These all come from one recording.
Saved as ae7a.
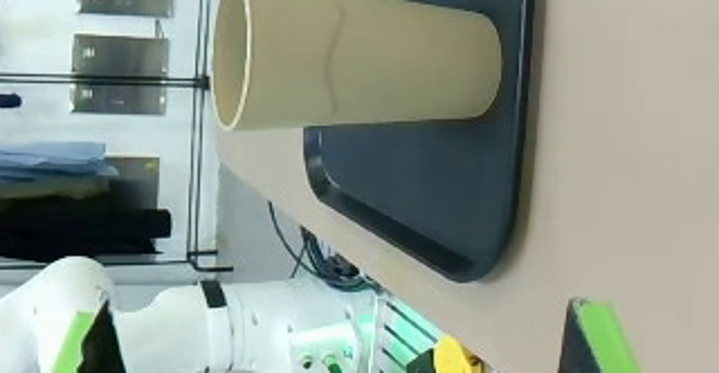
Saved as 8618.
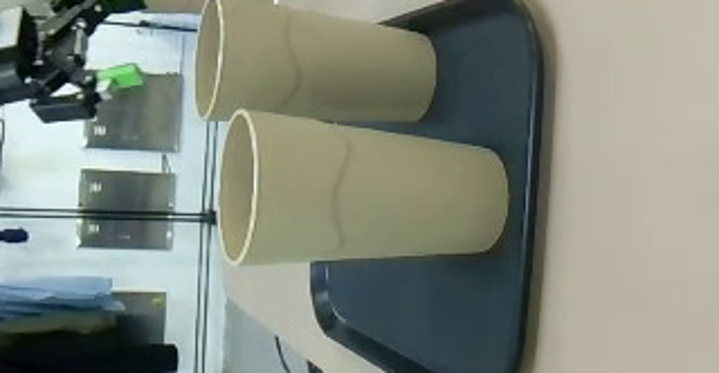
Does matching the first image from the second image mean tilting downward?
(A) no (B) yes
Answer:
B
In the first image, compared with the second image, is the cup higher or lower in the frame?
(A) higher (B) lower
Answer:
A
